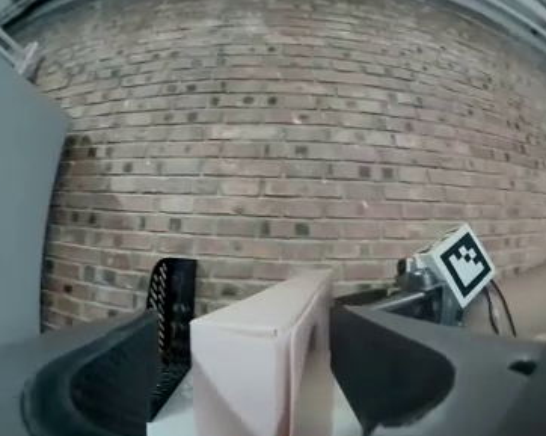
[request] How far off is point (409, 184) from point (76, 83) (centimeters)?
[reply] 133.3
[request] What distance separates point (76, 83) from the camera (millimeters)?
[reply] 648
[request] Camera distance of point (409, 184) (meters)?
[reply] 0.678
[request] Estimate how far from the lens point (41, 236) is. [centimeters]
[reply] 49.1
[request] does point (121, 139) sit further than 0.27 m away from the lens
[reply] Yes.
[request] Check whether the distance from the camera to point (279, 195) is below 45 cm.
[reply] No.
